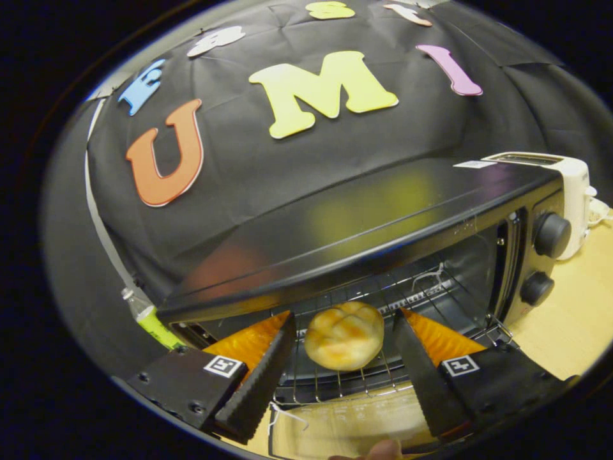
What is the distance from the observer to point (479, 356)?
0.05 metres

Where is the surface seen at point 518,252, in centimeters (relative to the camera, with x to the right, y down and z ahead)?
(13.6, 1.5, 8.2)

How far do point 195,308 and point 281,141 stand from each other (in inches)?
17.75

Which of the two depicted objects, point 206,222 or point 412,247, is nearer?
point 412,247

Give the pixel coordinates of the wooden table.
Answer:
(590,313)

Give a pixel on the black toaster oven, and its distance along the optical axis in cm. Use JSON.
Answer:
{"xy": [379, 210], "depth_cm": 12.3}

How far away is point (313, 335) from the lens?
0.473ft

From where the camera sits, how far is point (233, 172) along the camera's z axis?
0.47 m

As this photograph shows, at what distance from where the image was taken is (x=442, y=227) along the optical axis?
0.07 m

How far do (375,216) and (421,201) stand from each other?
0.099 ft

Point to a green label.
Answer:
[149, 319]

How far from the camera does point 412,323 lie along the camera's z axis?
10.4 centimetres

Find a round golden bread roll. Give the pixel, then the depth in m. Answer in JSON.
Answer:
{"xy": [344, 336], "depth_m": 0.133}

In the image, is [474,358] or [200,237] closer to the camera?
[474,358]

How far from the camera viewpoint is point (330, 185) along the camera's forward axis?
45.4 cm

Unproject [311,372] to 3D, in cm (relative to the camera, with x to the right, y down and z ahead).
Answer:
(-0.4, 18.0, 18.1)

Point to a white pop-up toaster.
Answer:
(571,191)

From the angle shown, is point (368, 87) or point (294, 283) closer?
point (294, 283)

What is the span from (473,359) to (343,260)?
0.261ft

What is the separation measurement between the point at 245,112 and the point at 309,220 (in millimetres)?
466

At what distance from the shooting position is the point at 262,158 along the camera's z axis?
1.504ft

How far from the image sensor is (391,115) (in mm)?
412

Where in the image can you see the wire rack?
(430,291)
